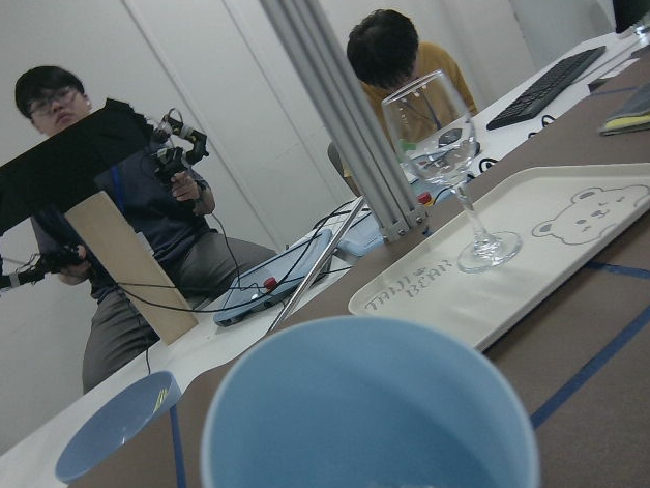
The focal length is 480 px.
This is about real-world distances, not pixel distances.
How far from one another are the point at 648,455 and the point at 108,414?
2.476 feet

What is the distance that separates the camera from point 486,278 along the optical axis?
48.1cm

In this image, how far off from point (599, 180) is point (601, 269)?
170 millimetres

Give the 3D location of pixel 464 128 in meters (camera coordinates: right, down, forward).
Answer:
(0.132, -0.109, 0.456)

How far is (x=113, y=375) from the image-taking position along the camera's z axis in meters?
1.237

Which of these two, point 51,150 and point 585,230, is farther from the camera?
point 51,150

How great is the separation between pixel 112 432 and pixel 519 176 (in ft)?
2.326

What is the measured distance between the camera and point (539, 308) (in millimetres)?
401

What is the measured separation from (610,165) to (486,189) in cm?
18.6

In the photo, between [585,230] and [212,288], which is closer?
[585,230]

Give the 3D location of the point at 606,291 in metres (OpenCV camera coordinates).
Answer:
(0.220, 0.037, 0.376)

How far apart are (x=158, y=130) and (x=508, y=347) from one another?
1.046 metres

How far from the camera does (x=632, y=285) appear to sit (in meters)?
0.365

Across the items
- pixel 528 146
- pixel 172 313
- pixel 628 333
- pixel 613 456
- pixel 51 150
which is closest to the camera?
pixel 613 456

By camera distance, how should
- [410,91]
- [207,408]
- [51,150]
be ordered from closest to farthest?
1. [410,91]
2. [207,408]
3. [51,150]

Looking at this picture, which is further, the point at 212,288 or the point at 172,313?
the point at 212,288

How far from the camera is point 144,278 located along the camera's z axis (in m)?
1.171

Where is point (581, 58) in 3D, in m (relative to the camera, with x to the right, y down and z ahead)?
(0.691, -0.500, 1.295)

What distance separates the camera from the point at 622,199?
470 millimetres

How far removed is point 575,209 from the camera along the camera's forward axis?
50.0cm

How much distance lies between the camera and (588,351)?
335 millimetres

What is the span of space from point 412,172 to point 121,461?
46.9 cm

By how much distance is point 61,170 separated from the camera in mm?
1072
